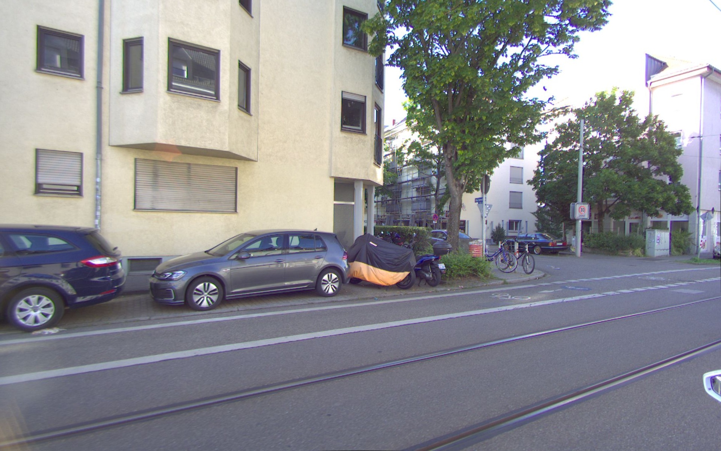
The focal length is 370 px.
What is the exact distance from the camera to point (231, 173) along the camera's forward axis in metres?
10.7

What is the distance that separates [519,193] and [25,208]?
42.9 metres

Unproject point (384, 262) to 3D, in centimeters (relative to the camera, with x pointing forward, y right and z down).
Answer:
(916, 53, 82)

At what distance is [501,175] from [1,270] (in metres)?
42.1

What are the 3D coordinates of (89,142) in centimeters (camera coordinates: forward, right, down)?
(897, -665, -200)

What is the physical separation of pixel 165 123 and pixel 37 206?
339cm

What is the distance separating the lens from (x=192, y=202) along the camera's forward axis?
33.5 feet

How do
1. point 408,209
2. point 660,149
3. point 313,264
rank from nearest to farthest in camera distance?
point 313,264, point 660,149, point 408,209

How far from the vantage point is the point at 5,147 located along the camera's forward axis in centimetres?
820

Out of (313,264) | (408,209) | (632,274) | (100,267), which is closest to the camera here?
(100,267)

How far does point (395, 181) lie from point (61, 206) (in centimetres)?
4180

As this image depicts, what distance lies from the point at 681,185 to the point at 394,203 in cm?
2961

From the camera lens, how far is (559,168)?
2893 centimetres

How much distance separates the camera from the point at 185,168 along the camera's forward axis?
10116 mm

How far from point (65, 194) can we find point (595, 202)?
101 feet

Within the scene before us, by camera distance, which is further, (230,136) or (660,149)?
(660,149)

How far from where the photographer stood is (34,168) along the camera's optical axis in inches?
334

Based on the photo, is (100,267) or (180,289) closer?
(100,267)

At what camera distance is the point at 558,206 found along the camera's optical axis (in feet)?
99.8

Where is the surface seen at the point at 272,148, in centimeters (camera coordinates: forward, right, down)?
(1127, -278, -235)

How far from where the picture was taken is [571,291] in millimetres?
8891

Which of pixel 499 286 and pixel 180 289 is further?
pixel 499 286

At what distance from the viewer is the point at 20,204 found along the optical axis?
330 inches
